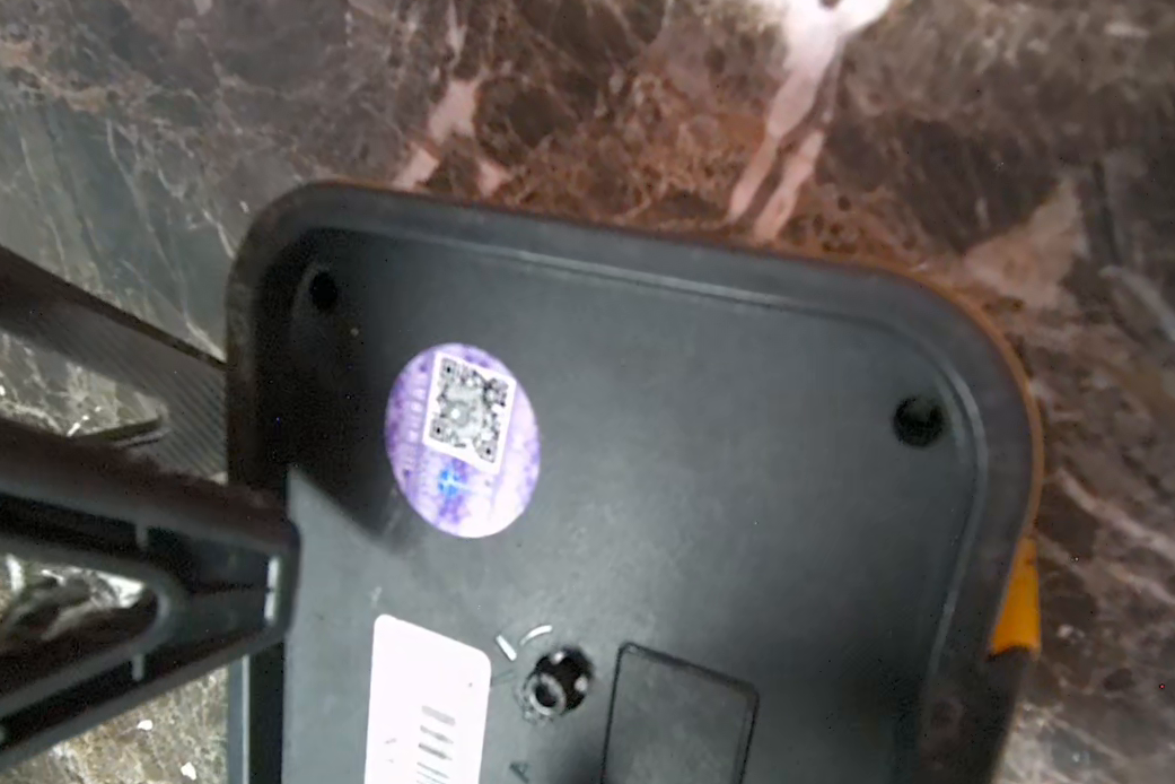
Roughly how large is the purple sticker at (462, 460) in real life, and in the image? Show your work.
Real size ≈ 2.3 cm
Endpoints: (462, 345), (462, 536)
Size in pixels = 536 - 345 = 191 px
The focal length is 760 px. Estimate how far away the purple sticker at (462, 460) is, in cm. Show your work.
Distance from the camera = focal length · real size / size in pixels = 760 · 2.3 / 191 = 9.2 cm
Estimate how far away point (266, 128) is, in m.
0.143
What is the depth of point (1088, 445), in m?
0.103
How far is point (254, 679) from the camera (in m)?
0.116
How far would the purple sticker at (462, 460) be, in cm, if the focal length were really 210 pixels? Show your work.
Distance from the camera = focal length · real size / size in pixels = 210 · 2.3 / 191 = 2.5 cm
